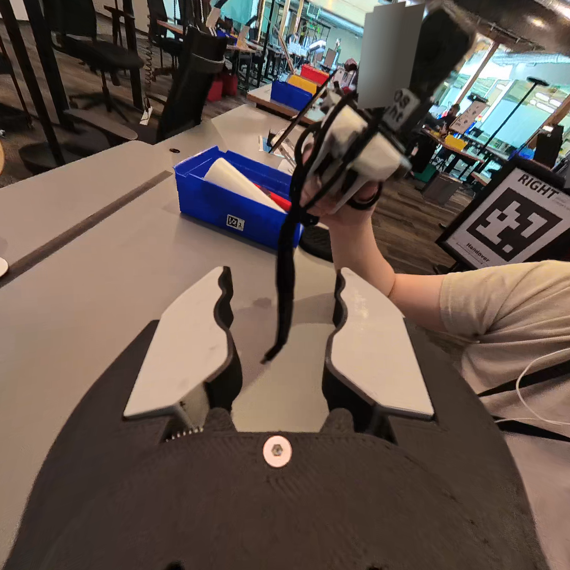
Between the framed marker sign at [508, 222] and the grey table at [92, 262], the lens is nearest to the grey table.
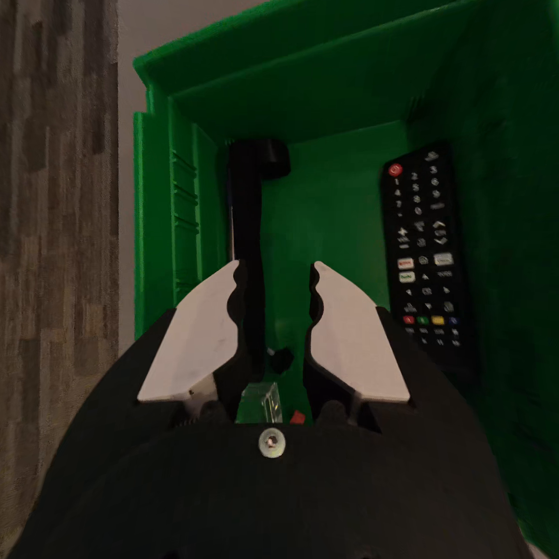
Between point [235, 135] and the green bin at [332, 90], the lens is nearest to the green bin at [332, 90].
